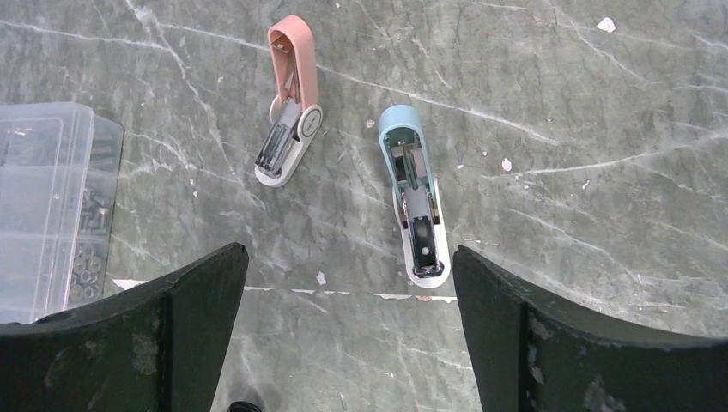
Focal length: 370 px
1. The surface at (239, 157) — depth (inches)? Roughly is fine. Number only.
11
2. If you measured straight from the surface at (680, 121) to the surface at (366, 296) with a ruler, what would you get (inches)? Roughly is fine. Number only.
8
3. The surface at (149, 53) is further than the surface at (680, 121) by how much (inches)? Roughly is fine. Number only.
4
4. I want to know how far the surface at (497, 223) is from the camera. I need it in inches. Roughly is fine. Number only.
9
